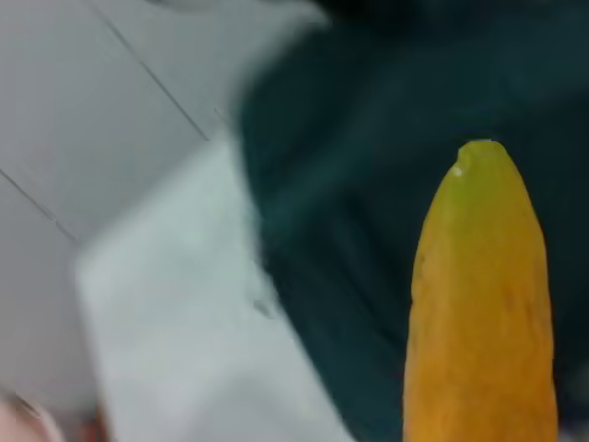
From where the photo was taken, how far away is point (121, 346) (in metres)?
0.593

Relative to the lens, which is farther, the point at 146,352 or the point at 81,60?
the point at 81,60

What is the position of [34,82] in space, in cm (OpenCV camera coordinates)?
(-49.2, -26.2, 142.5)

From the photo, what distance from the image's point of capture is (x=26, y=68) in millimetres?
1407

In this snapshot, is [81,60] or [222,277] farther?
[81,60]

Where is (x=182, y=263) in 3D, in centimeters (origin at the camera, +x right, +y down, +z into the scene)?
(-9.3, 3.5, 62.6)

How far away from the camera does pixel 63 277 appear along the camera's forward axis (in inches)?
65.83

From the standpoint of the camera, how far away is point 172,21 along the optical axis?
1413 mm

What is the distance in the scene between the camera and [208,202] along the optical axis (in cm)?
67.2

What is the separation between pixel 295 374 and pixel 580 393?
178 mm

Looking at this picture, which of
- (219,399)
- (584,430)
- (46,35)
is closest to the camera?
(584,430)

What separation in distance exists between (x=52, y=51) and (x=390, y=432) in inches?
47.29

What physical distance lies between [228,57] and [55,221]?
0.505 meters

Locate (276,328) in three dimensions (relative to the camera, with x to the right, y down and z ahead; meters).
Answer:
(-0.012, 0.072, 0.506)

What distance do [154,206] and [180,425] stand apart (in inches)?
10.90

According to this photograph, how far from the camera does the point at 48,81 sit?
1430 mm

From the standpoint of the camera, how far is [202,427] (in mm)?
482

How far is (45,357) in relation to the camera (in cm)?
175.7

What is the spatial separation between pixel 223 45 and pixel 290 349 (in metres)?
1.071

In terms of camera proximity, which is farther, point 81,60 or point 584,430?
point 81,60

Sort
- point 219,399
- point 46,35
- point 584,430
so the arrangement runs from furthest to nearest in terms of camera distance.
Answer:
point 46,35 > point 219,399 > point 584,430

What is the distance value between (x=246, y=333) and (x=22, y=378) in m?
1.422

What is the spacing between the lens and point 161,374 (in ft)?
1.774
